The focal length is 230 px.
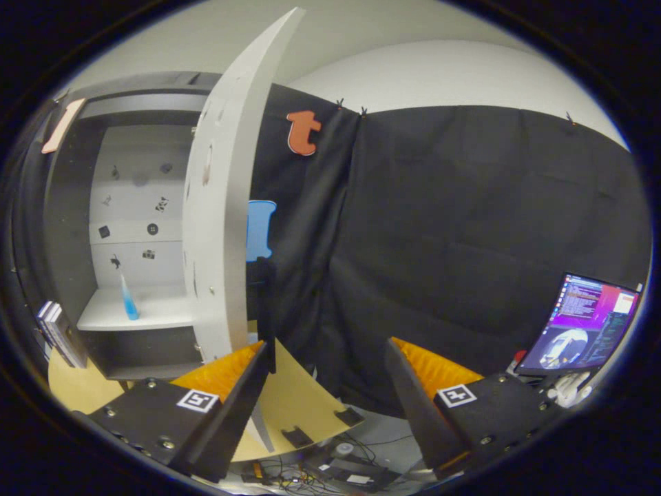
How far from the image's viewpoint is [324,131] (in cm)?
108.8

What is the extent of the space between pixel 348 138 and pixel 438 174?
0.577 m

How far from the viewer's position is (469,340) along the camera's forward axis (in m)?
0.707

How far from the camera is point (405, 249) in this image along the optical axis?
37.32 inches

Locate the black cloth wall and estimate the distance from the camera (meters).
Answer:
(467, 227), 0.741 meters

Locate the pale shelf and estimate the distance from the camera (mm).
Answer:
(146, 311), 433 mm

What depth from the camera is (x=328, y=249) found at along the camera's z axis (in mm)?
1292

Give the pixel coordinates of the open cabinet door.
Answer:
[219, 227]

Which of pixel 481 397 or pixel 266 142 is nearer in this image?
pixel 481 397

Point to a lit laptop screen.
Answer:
[585,327]

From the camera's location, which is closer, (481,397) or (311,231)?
(481,397)

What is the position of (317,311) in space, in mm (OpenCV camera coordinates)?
(-89, 481, 1450)

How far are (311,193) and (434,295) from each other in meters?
0.817

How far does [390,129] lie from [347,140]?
26.0 centimetres

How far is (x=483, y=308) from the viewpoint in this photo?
68.2 cm

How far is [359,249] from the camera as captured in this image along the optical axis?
45.24 inches

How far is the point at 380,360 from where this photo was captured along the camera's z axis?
3.394ft

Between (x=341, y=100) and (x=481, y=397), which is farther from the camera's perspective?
(x=341, y=100)

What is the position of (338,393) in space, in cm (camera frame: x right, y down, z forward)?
(6.6, 128.6, 141.1)

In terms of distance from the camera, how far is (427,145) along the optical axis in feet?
2.755

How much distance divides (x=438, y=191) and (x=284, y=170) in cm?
73.6

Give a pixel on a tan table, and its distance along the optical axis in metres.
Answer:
[295,406], 0.516 metres
